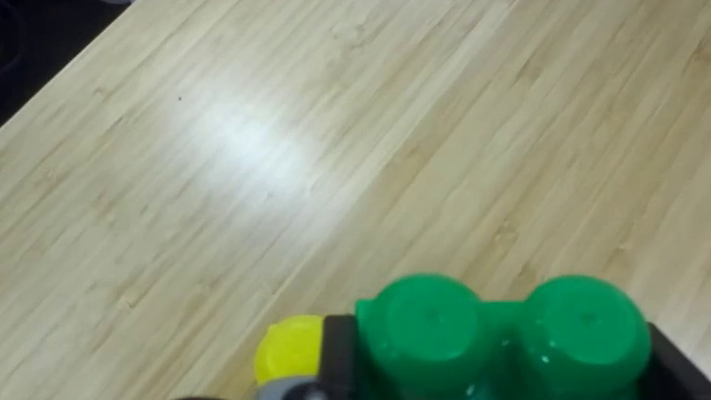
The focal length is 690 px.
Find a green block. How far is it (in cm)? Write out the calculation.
Pixel: (489, 375)
Opposite edges: (360, 363), (644, 365)
Apparent size = √((644 − 360)² + (365 − 363)²) = 284 px
True size ≈ 5.5 cm
Depth = focal length × true size ÷ apparent size = 690 × 5.5 ÷ 284 = 13.4 cm
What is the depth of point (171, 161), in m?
0.28
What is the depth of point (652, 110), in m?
0.28
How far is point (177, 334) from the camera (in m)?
0.25
